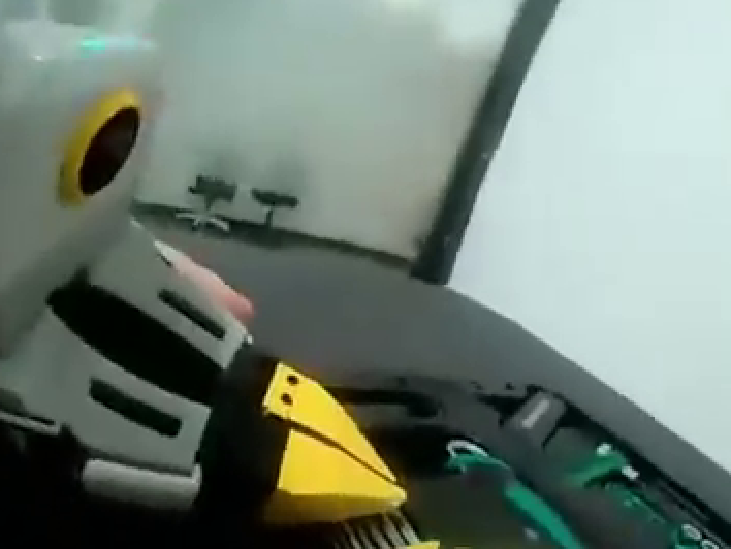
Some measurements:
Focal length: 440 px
In the actual world, point (562,248) is how far from point (155,174)? Answer in inches. Roughly is fine. Number only.

25

What's the distance to point (265,391) from the camera position? Answer in inches. Roughly is fine. Number only.

5

What's the camera's distance to point (191,145)? Answer in inches. Roughly is fine. Number only.

25

Find the depth of point (562,248). Answer in inches. Roughly is fine. Number only.

24

What's the camera's distance to point (696,203)? Answer in inches. Roughly is fine. Number only.

17

Point (668,430) — depth? Answer in inches. Roughly is fine. Number only.

15

